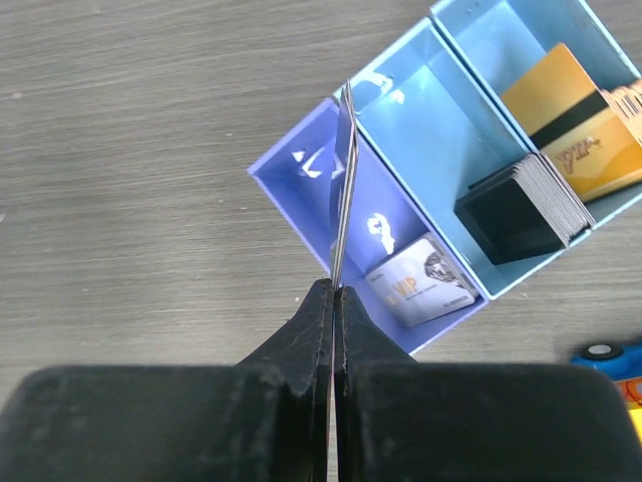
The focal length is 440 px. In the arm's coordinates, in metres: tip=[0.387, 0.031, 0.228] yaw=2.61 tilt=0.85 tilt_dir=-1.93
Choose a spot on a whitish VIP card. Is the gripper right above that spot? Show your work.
Whitish VIP card: at (420, 281)
Where the gripper would land: (387, 251)
Error right in the image: about 0.028 m
Error up in the image: about -0.018 m
Image right, in the arm's axes = (cos(yaw), sin(yaw)) = (cos(2.61), sin(2.61)) = (-0.862, 0.507)
Image up, in the arm's axes = (-sin(yaw), cos(yaw)) = (-0.507, -0.862)
Move = error right * image right + error up * image up = 0.028 * (-0.862, 0.507) + (-0.018) * (-0.507, -0.862) = (-0.015, 0.030) m
Target = tip + move = (0.387, 0.031) + (-0.015, 0.030) = (0.372, 0.061) m
Distance to move = sqrt((-0.015)^2 + 0.030^2) = 0.034 m
Lined up (within 0.02 m)? 0.034 >= 0.02, so no
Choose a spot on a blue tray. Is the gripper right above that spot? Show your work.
Blue tray: at (309, 201)
Where the gripper would land: (387, 251)
Error right in the image: about -0.065 m
Error up in the image: about 0.041 m
Image right, in the arm's axes = (cos(yaw), sin(yaw)) = (cos(2.61), sin(2.61)) = (-0.862, 0.507)
Image up, in the arm's axes = (-sin(yaw), cos(yaw)) = (-0.507, -0.862)
Move = error right * image right + error up * image up = -0.065 * (-0.862, 0.507) + 0.041 * (-0.507, -0.862) = (0.035, -0.068) m
Target = tip + move = (0.387, 0.031) + (0.035, -0.068) = (0.422, -0.037) m
Distance to move = sqrt(0.035^2 + (-0.068)^2) = 0.076 m
Lined up (within 0.02 m)? 0.076 >= 0.02, so no
